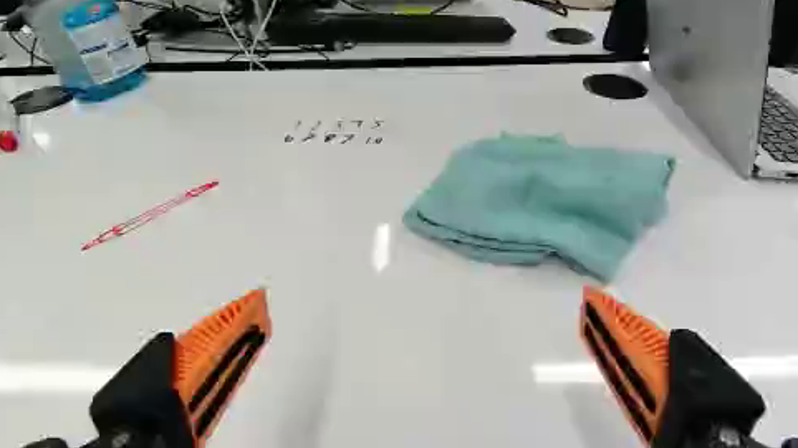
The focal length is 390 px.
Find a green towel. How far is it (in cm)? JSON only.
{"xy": [545, 199], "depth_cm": 32.3}
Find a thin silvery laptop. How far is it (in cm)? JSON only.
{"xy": [711, 17], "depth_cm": 38.7}
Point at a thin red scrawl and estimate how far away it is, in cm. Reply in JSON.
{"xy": [151, 215], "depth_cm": 35.1}
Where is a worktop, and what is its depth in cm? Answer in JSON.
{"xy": [338, 347], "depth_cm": 25.3}
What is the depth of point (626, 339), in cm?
13.9
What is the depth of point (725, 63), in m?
0.380
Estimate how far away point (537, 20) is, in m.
0.822
